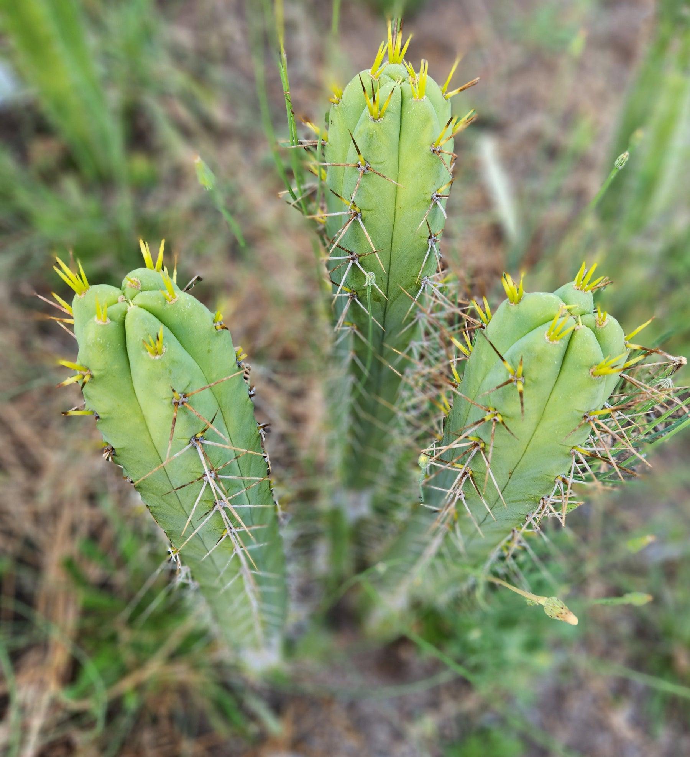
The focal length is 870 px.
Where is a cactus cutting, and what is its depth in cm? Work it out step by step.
Position in the image: (384, 226)
Edge pixels: (362, 487), (400, 26)
Span in the image = sqrt((400 - 362)**2 + (487 - 26)**2) = 463 px
True span ~ 25.0 cm
Distance from the camera = focal length * true span / span in the image = 870 * 25.0 / 463 = 47.0 cm
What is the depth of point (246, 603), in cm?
57.9
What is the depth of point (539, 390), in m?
0.42
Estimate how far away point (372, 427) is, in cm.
62.1
